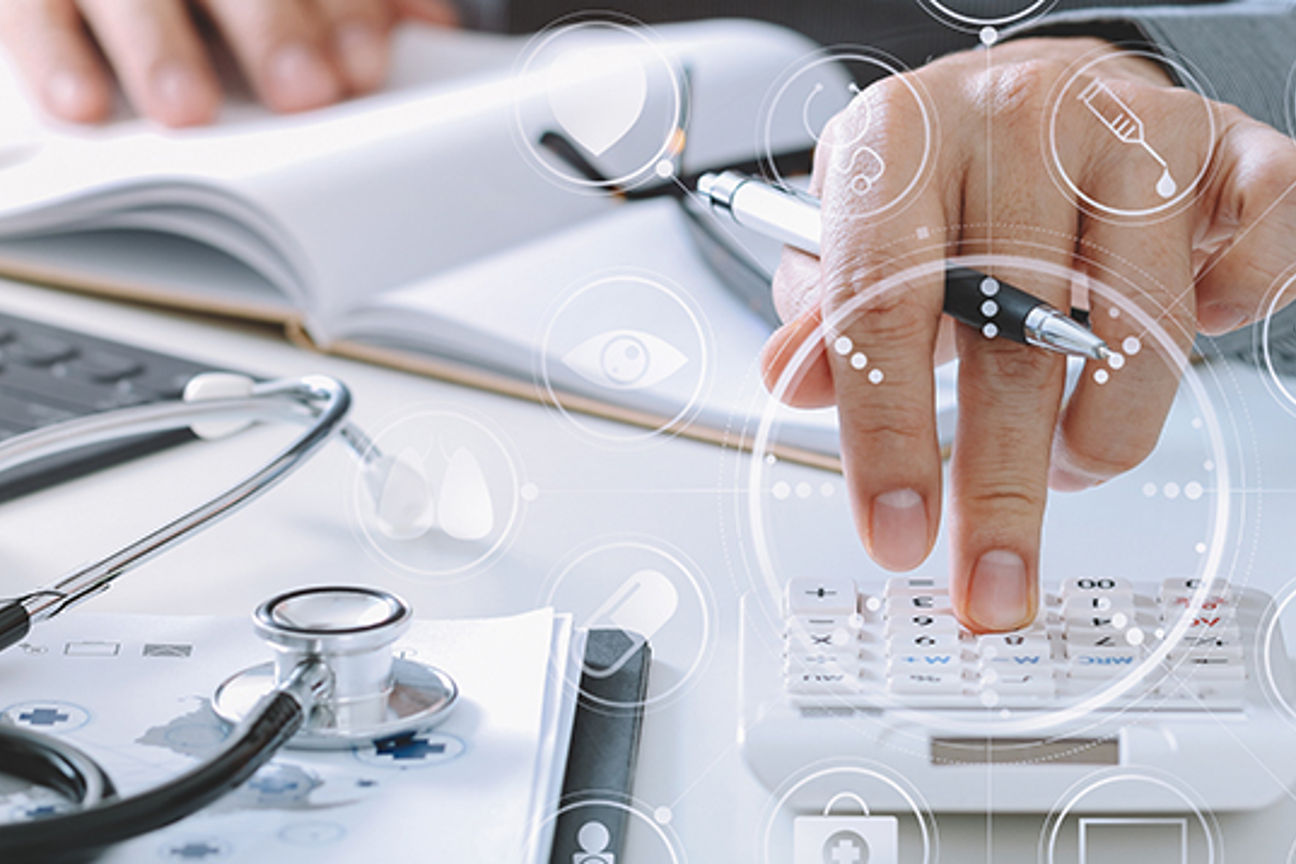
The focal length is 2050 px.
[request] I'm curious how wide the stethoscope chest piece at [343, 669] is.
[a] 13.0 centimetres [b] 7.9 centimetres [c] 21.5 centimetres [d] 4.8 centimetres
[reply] [d] 4.8 centimetres
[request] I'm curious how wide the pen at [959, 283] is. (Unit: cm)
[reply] 1.0 centimetres.
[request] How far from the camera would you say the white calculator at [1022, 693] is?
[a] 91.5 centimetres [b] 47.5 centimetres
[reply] [b] 47.5 centimetres
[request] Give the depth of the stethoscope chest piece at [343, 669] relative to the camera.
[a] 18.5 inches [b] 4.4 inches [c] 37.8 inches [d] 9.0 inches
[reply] [a] 18.5 inches
